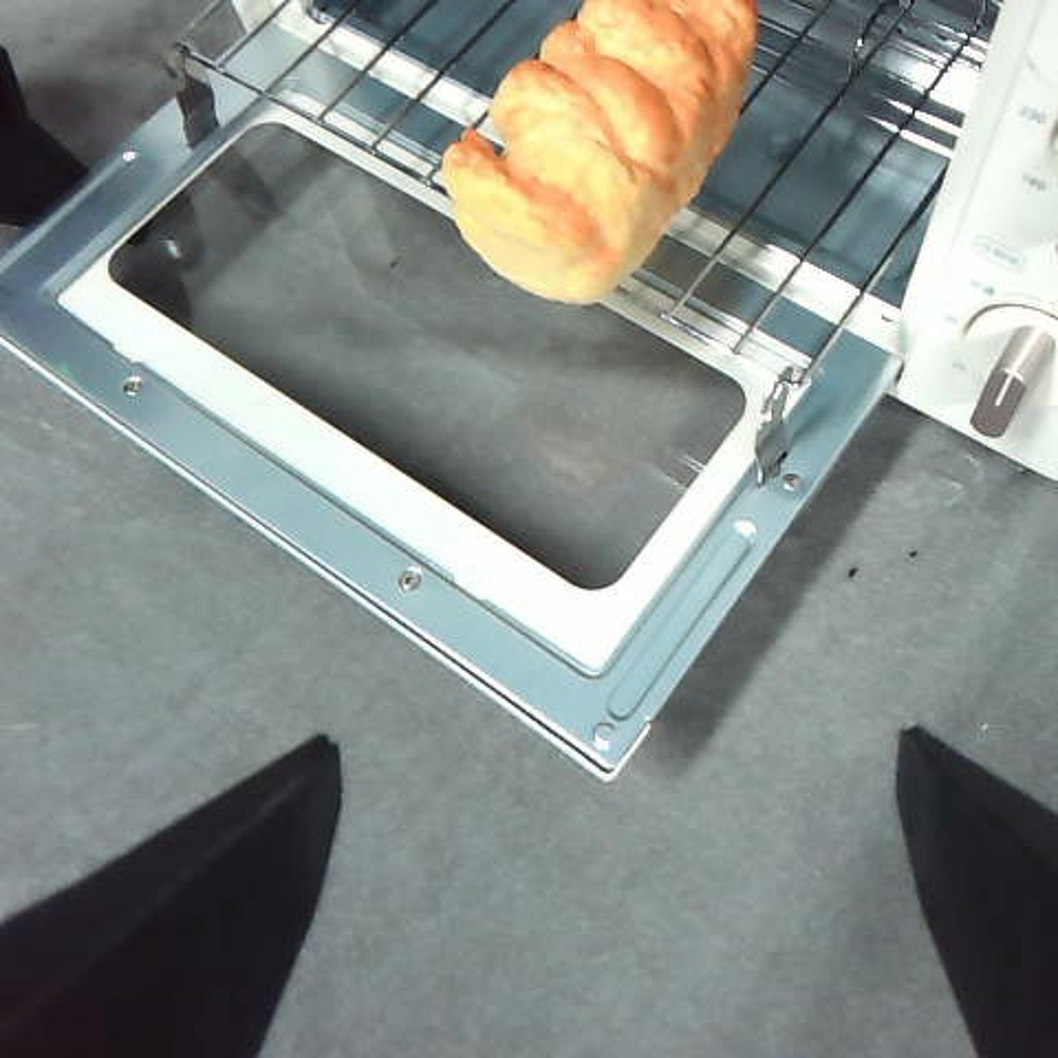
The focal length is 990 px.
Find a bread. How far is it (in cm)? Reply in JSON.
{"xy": [616, 122], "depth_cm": 26.3}
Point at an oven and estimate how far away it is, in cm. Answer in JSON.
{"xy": [979, 210], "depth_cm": 24.6}
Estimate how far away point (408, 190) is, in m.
0.384
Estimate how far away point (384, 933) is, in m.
0.300
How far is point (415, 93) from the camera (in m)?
0.376
